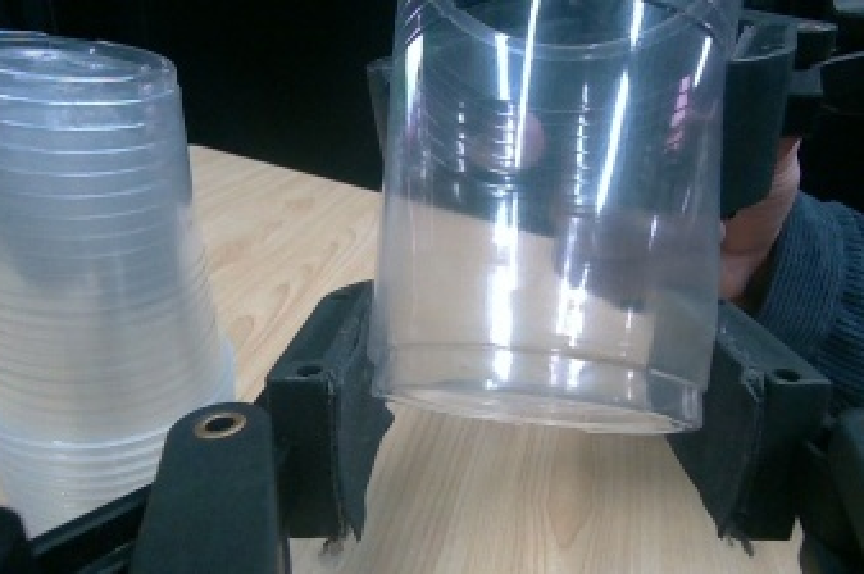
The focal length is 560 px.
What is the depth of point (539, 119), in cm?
7.4
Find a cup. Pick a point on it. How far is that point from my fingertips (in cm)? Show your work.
Where the fingertips would meet: at (516, 344), depth ≈ 11.4 cm
Cup: at (547, 280), depth ≈ 7.5 cm
Ahead = object depth − fingertip depth = 7.5 − 11.4 = -3.9 cm
Right of the fingertips ≈ 0.1 cm
Down from the fingertips ≈ -1.1 cm
Straight-line distance = √(ahead² + right² + down²) = √((-3.9)² + 0.1² + (-1.1)²) = 4.1 cm
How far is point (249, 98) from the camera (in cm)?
117.7
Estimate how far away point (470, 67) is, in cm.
7.6
